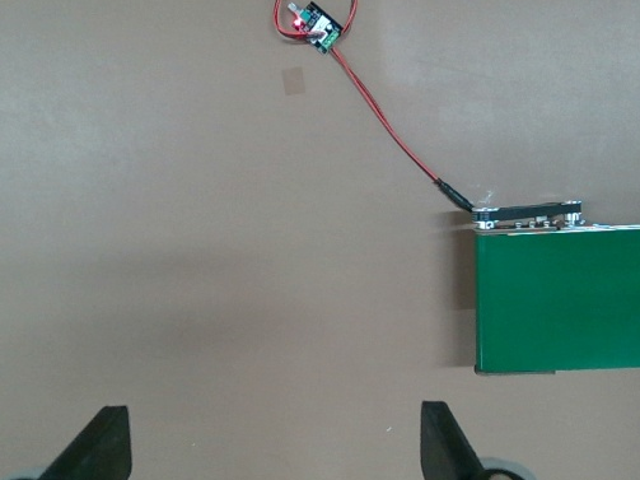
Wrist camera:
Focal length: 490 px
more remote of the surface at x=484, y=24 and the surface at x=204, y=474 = the surface at x=204, y=474
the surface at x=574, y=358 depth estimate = 523 mm
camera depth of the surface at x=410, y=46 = 548 mm
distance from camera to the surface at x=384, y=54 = 550 mm
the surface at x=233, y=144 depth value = 574 mm
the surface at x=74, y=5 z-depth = 555 mm
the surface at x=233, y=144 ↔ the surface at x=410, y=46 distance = 230 mm
